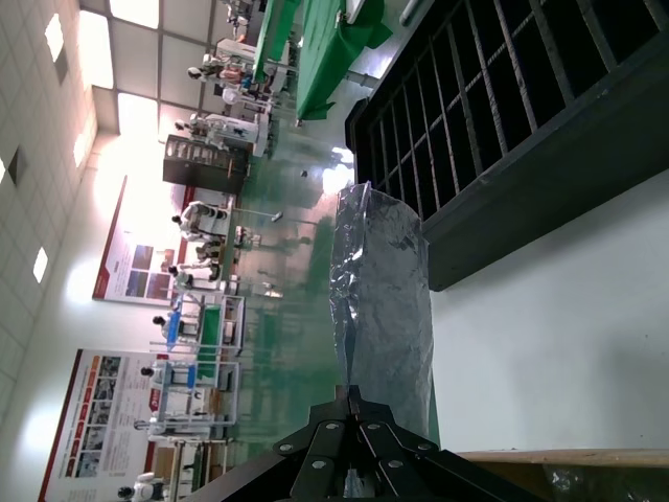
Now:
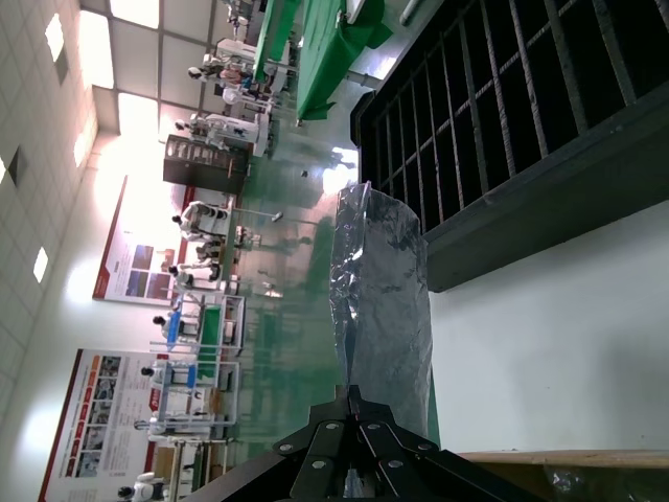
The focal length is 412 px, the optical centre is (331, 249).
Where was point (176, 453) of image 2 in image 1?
[175, 453]
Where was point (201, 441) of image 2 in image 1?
[201, 441]
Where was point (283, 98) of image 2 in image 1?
[283, 98]
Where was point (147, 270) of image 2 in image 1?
[147, 270]
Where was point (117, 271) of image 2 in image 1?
[117, 271]
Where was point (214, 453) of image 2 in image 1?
[214, 453]
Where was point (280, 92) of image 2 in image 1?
[280, 92]
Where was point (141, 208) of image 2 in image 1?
[141, 208]
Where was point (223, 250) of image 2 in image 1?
[222, 250]
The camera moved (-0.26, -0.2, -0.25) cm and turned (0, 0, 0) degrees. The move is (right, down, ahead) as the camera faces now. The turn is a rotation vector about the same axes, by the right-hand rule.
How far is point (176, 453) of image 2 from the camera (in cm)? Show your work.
Match in image 1: (175, 453)
Lens distortion: small
Without the rotation = (175, 453) rotated by (0, 0, 0) degrees = (175, 453)
Parallax in x = 175 - 176 = -1 px, too small to triangulate
Depth ≈ 580.4 cm
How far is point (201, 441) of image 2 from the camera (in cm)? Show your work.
Match in image 1: (201, 441)
Lens distortion: small
Without the rotation = (201, 441) rotated by (0, 0, 0) degrees = (201, 441)
Parallax in x = 201 - 201 = 0 px, too small to triangulate
Depth ≈ 582.8 cm
